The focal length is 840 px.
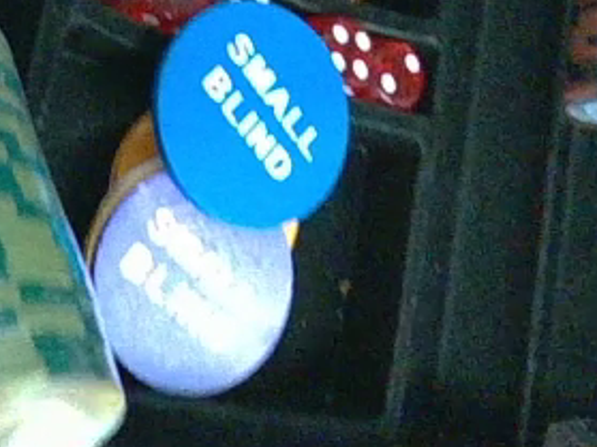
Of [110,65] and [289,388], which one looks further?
[289,388]

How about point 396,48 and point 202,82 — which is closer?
point 202,82

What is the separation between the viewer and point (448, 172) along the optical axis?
0.785ft

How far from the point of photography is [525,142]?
0.24 meters

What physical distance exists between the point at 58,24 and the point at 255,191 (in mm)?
54

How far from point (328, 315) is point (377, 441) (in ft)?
0.11

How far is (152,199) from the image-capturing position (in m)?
0.17

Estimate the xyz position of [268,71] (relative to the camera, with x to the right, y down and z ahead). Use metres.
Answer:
(-0.007, -0.033, 0.181)

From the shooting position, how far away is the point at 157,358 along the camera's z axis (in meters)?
0.17

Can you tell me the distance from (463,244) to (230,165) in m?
0.09

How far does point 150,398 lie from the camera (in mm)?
166

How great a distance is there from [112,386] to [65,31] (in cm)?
7.6

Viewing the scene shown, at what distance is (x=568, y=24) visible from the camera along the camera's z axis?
246 millimetres

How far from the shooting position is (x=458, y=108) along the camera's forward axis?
0.796 ft

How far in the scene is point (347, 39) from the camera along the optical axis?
201mm

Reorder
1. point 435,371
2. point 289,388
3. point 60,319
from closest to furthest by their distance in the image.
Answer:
1. point 60,319
2. point 289,388
3. point 435,371

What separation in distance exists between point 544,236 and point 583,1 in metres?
0.07

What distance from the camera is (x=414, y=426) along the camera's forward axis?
0.716 feet

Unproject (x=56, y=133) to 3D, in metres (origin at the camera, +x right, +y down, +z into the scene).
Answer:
(-0.051, -0.019, 0.173)

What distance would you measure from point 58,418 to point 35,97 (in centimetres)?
6.8

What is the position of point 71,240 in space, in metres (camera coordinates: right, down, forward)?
(-0.034, 0.003, 0.121)

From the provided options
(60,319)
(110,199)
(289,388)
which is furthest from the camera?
(289,388)

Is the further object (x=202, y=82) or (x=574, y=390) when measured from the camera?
(x=574, y=390)
